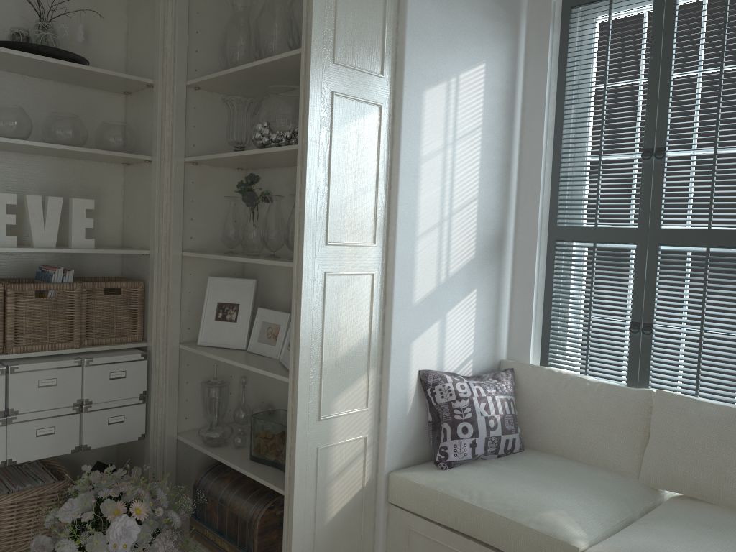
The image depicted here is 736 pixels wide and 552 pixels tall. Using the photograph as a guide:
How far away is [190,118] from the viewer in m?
2.79

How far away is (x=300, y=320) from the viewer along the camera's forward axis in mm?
2114

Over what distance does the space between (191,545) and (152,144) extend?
1718 mm

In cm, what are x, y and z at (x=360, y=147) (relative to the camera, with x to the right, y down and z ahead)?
(-3, -45, 225)

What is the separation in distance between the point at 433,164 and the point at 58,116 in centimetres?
151

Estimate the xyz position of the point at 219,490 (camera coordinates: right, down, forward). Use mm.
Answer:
(-601, 868, 2579)

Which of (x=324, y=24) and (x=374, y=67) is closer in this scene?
(x=324, y=24)

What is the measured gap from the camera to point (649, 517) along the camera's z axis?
6.90ft

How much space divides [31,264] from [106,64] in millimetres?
969

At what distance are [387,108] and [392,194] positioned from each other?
312 millimetres

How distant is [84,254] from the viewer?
292cm

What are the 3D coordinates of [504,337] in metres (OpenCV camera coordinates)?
(0.62, 0.28, 2.90)

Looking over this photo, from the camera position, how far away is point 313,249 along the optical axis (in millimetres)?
2129

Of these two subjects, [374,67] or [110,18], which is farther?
[110,18]

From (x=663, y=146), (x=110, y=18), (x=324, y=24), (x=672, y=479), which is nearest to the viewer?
(x=324, y=24)

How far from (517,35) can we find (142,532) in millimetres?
2477

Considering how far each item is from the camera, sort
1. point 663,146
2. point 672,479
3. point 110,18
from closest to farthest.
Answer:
point 672,479 < point 663,146 < point 110,18

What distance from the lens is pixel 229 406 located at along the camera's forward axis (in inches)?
120

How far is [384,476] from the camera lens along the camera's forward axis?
2408 mm

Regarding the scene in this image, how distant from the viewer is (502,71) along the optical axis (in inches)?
108

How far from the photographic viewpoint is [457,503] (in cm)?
218

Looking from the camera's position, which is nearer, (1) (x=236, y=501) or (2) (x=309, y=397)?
(2) (x=309, y=397)

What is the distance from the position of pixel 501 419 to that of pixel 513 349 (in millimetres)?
469
